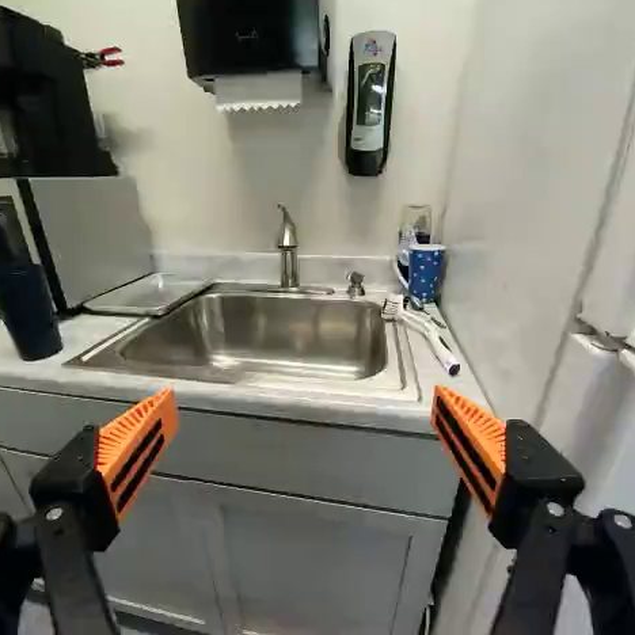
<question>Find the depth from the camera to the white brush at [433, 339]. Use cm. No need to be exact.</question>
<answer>61 centimeters</answer>
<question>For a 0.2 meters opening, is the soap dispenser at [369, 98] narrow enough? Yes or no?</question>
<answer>yes</answer>
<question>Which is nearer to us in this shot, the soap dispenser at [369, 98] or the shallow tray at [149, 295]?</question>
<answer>the soap dispenser</answer>
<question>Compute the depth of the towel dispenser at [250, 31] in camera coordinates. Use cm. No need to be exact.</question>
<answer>64 centimeters</answer>
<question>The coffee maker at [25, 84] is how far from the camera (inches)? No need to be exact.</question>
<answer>28 inches</answer>
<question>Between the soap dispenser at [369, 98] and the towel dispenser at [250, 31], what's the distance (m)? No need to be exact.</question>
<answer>0.29 meters</answer>
